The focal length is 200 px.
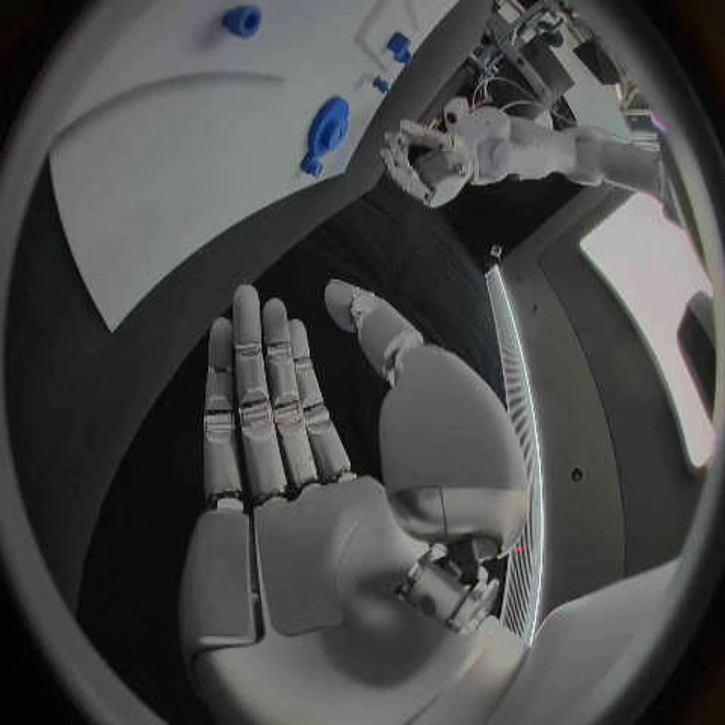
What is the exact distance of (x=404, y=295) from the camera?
1049mm

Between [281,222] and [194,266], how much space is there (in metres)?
0.15

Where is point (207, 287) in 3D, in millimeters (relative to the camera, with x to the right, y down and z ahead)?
(-168, -66, 185)

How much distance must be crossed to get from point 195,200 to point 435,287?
140.6 cm

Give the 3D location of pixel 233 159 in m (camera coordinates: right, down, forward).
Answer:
(-0.090, -0.117, 0.102)

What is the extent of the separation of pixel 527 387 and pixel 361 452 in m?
1.45

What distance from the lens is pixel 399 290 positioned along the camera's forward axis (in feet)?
3.42

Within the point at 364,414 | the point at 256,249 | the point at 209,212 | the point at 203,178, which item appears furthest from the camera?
the point at 364,414

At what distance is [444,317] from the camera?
4.005 feet

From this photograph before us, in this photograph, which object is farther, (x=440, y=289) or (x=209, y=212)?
(x=440, y=289)

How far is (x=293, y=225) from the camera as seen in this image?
1.012ft

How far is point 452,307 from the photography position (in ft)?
4.40

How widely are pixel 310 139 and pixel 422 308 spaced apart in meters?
1.03

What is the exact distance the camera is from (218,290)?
210 millimetres

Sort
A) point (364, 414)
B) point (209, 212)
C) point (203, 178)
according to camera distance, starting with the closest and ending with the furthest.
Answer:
point (203, 178), point (209, 212), point (364, 414)

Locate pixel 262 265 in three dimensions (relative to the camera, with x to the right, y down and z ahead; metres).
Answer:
(-0.153, -0.123, 0.290)

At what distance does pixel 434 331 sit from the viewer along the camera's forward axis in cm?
108.7

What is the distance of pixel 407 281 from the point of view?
1.12 m

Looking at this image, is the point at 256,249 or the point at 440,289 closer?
the point at 256,249

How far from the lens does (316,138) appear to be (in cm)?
16.2

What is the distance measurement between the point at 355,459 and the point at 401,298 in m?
0.71

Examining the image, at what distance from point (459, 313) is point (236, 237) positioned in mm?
1515
